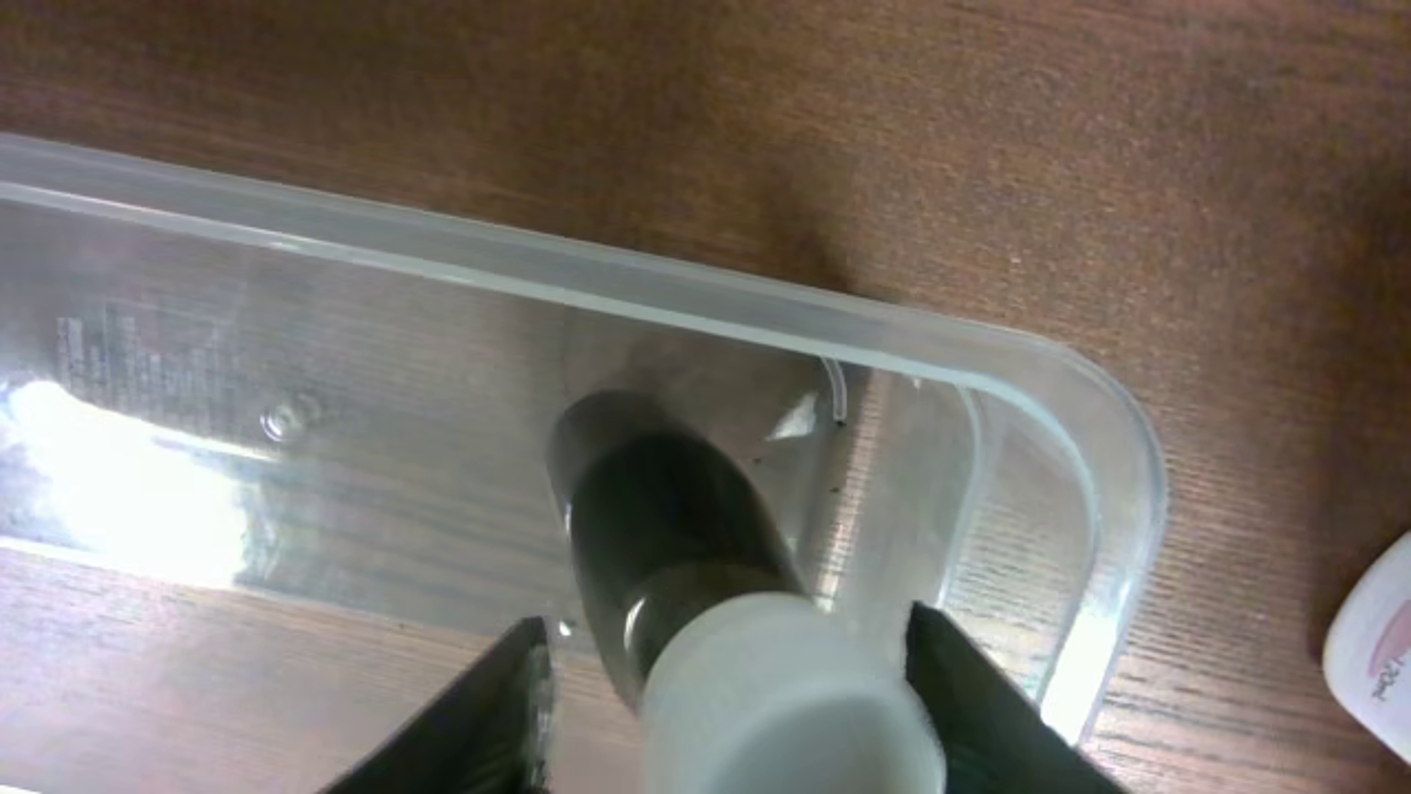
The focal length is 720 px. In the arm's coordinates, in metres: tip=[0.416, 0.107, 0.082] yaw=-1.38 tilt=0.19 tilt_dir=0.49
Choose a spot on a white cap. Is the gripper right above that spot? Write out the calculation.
White cap: pixel (781, 713)
Going straight down, the gripper lands at: (721, 447)
Gap right in the image: about 0.010 m
Gap up in the image: about 0.012 m, ignoring height (the point only appears below the landing spot because of the viewpoint)
Image right, in the arm's axes = (cos(yaw), sin(yaw)) = (cos(-1.38), sin(-1.38)) = (0.190, -0.982)
Image up, in the arm's axes = (-sin(yaw), cos(yaw)) = (0.982, 0.190)
Move = gap right * image right + gap up * image up = 0.010 * (0.190, -0.982) + 0.012 * (0.982, 0.190) = (0.014, -0.008) m
Goal = tip + move = (0.416, 0.107) + (0.014, -0.008) = (0.430, 0.099) m
Length of the move = sqrt(0.014^2 + (-0.008)^2) = 0.016 m
Lined up (within 0.02 m)? 0.016 < 0.02, so yes
